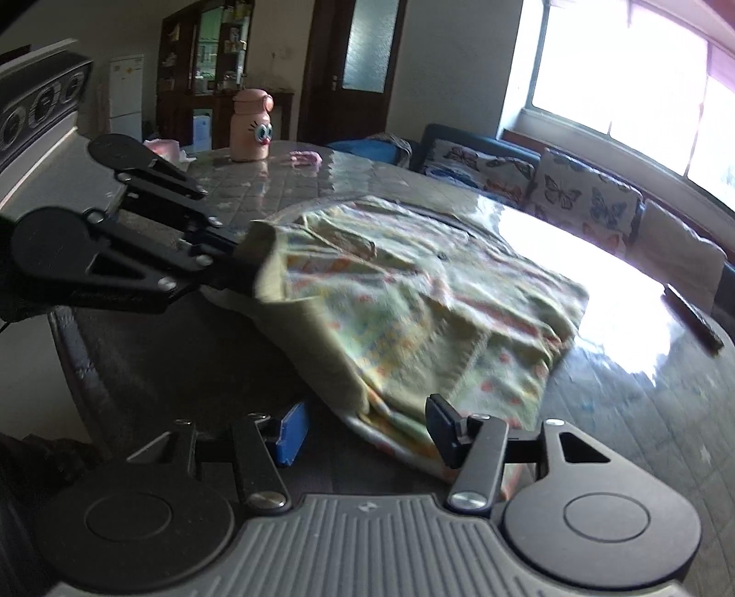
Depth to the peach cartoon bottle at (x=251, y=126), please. 569 millimeters
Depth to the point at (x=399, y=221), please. 435 millimeters
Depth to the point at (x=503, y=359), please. 229 millimeters
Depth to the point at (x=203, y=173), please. 529 millimeters
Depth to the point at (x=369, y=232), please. 395 millimeters
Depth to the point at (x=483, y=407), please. 195 millimeters
